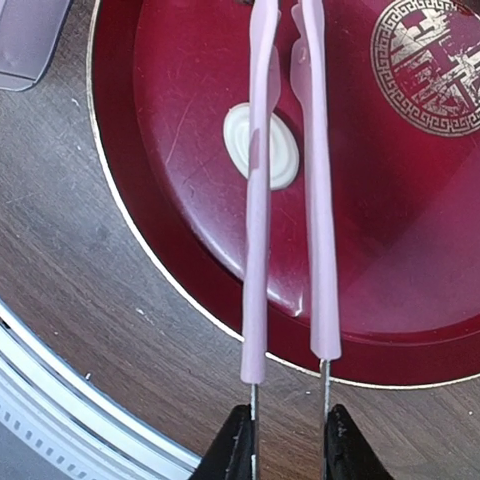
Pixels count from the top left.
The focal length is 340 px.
Hand cam up/down from the gripper's centerline for the red plate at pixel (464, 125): up
the red plate side relative to gripper (left/right): right
camera depth of the red plate (m): 0.135
